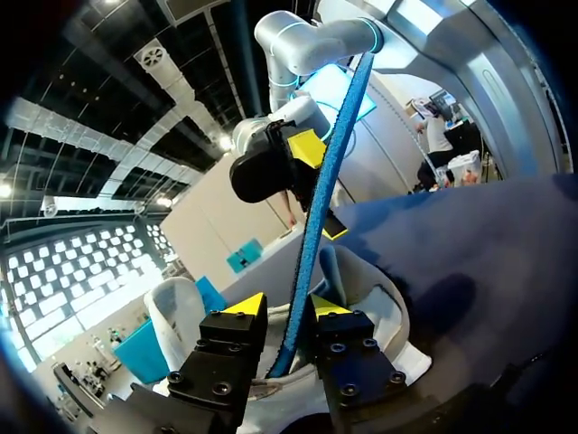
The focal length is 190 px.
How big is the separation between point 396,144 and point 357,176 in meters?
0.750

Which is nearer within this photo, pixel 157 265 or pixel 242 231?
pixel 242 231

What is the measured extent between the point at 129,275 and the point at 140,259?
2.549ft

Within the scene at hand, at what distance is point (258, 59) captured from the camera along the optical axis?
3.563 meters

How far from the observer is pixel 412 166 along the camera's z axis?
207.0cm

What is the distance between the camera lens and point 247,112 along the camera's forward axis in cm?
567.5

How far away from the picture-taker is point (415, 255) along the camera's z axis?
0.216 meters

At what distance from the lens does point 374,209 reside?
20.19 inches

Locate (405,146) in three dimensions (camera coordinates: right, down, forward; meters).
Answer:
(1.551, -0.995, 2.035)

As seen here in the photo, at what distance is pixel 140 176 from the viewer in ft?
15.742

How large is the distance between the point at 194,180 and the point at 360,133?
20.375 feet

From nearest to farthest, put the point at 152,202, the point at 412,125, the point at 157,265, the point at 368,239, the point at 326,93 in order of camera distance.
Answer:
the point at 368,239
the point at 326,93
the point at 412,125
the point at 157,265
the point at 152,202

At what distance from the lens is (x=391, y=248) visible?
282 mm

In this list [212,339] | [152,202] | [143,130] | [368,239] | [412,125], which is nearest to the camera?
[212,339]

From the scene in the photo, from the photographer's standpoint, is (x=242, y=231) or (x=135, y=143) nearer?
(x=242, y=231)

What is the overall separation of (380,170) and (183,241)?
9.021ft

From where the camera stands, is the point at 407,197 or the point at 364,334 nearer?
the point at 364,334

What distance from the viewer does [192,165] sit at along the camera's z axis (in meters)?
6.201

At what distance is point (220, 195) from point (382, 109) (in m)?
2.387

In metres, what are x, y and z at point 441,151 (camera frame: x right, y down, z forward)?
(1.863, -0.849, 1.642)

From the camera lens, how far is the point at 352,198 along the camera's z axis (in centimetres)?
214.1

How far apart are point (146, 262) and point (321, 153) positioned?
769.2 centimetres

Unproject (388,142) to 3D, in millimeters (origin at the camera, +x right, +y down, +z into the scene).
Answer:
(1289, -1007, 2040)
